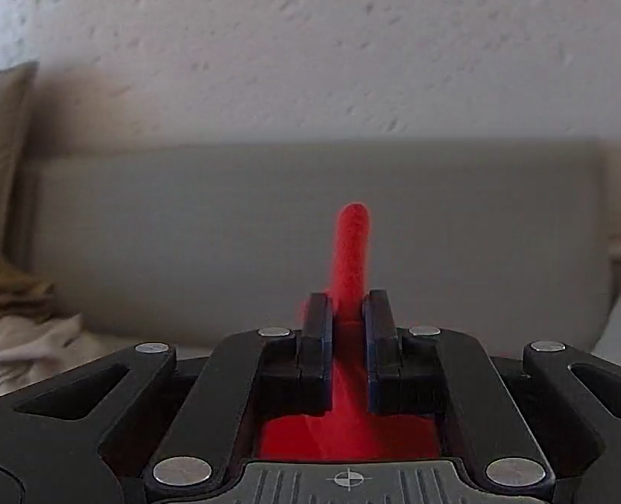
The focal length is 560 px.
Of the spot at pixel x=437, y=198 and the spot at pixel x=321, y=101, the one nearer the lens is the spot at pixel x=437, y=198.
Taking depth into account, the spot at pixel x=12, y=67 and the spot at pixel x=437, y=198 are 0.787m apart.
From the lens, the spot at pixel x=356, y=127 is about 0.796m away.
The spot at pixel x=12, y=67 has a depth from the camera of 0.892m.
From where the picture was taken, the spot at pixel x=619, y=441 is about 0.062m away.
